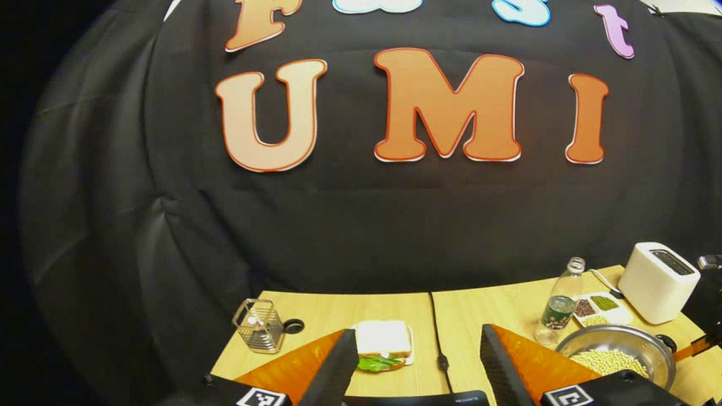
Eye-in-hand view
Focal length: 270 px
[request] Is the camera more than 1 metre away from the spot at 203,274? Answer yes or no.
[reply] no
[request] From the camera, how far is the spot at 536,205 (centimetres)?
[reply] ~55.6 centimetres
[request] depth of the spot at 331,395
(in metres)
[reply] ~0.088 metres
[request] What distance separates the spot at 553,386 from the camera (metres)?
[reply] ~0.056 metres
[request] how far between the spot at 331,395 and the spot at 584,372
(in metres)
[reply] ~0.112 metres
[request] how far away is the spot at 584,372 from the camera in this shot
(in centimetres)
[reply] ~5.6 centimetres
